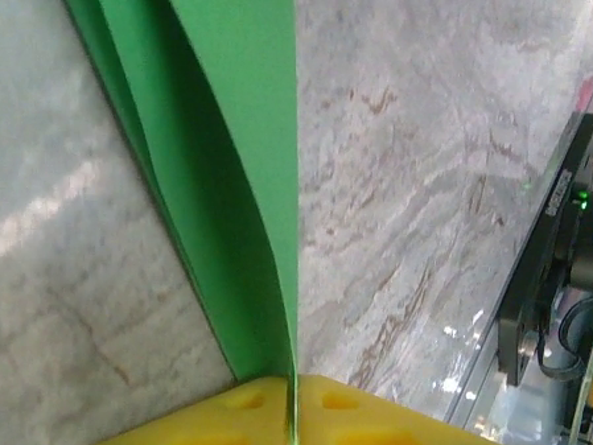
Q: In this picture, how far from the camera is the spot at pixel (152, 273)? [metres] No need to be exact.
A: Depth: 0.07 metres.
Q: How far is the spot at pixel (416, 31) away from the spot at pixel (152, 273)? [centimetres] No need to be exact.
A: Looks like 9 centimetres.
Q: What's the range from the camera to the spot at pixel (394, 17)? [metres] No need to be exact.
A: 0.11 metres.
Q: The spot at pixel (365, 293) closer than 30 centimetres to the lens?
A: Yep
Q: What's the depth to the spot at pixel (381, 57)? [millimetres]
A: It's 111 millimetres away.
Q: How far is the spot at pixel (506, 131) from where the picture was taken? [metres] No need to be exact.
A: Depth: 0.21 metres.
